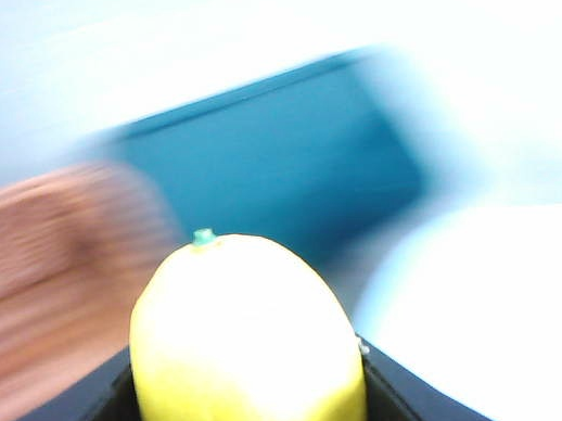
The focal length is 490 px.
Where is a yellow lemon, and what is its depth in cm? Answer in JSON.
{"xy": [250, 381], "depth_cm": 8.7}
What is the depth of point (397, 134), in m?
0.418
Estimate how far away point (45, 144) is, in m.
0.338
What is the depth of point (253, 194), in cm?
36.0
